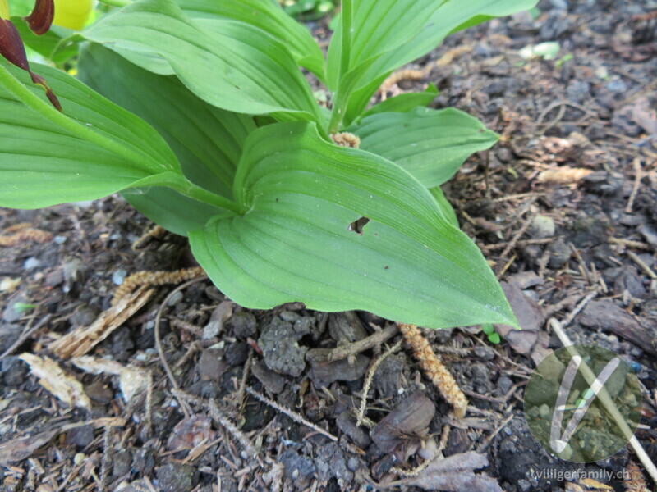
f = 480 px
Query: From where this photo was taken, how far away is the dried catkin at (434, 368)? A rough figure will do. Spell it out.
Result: eight inches
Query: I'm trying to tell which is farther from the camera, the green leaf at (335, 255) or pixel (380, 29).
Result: pixel (380, 29)
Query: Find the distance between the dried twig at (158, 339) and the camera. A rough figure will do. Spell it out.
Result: nine inches
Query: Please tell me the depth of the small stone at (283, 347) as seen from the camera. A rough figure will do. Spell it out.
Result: eight inches
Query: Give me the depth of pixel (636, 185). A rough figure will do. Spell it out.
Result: ten inches
